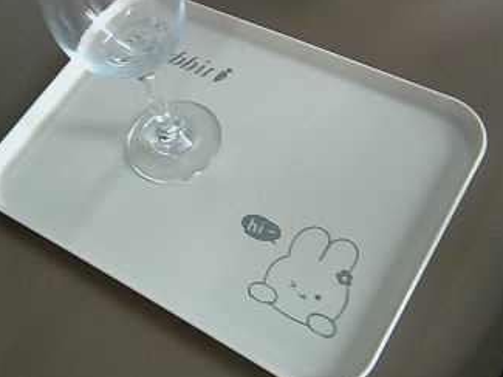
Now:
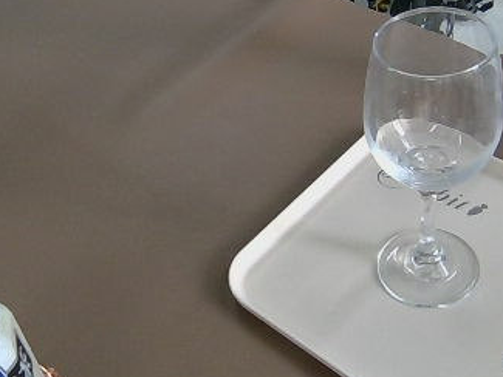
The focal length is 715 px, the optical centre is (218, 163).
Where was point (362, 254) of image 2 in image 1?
[114, 136]
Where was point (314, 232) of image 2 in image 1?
[67, 121]
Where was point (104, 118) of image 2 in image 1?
out of view
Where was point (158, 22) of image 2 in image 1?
out of view
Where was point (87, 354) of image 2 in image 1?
out of view
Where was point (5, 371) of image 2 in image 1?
out of view
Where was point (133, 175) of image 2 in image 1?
out of view
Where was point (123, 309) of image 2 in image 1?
out of view
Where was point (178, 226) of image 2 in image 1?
out of view
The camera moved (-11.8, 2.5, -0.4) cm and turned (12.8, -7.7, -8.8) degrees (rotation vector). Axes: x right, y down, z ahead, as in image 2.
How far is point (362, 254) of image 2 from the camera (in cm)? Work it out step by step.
Match in image 1: (114, 136)
Lens distortion: small
Corrected for the turn = (114, 136) rotated by (-12.8, 7.7, 8.8) degrees = (203, 288)
Parallax in x = 203 - 362 = -159 px
Pixels from centre = 203 - 218 = -15 px
Depth = (focal length · move right - pixels from centre · move ahead) / parallax = (715 · (-11.8) - (-15) · (-0.4)) / (-159) = (-8437 - 6) / (-159) = -8443 / (-159) = 53.1 cm
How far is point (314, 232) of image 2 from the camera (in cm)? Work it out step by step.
Match in image 1: (67, 121)
Lens distortion: small
Corrected for the turn = (67, 121) rotated by (-12.8, 7.7, 8.8) degrees = (160, 266)
Parallax in x = 160 - 314 = -154 px
Pixels from centre = 160 - 218 = -58 px
Depth = (focal length · move right - pixels from centre · move ahead) / parallax = (715 · (-11.8) - (-58) · (-0.4)) / (-154) = (-8437 - 23.2) / (-154) = -8460.2 / (-154) = 54.9 cm
